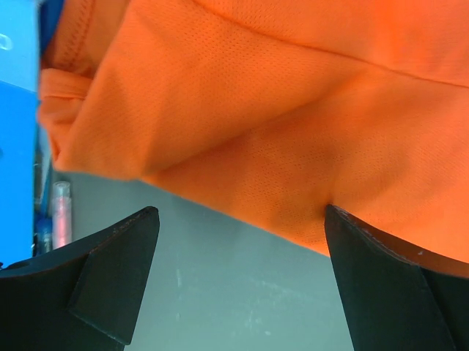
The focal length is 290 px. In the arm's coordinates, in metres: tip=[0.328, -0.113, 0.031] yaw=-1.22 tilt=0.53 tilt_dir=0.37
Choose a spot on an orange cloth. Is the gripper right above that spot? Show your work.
Orange cloth: at (267, 111)
Spot straight below the gripper: (240, 212)
Error right in the picture ~ 0.013 m
Error up in the picture ~ 0.053 m
Picture right, in the arm's axes = (cos(yaw), sin(yaw)) = (cos(-1.22), sin(-1.22)) = (0.344, -0.939)
Picture up, in the arm's axes = (-sin(yaw), cos(yaw)) = (0.939, 0.344)
Move = error right * picture right + error up * picture up = 0.013 * (0.344, -0.939) + 0.053 * (0.939, 0.344) = (0.054, 0.006) m
Target = tip + move = (0.328, -0.113) + (0.054, 0.006) = (0.382, -0.107) m
Distance to move = sqrt(0.054**2 + 0.006**2) = 0.054 m
Lined up (within 0.02 m)? 0.054 >= 0.02, so no
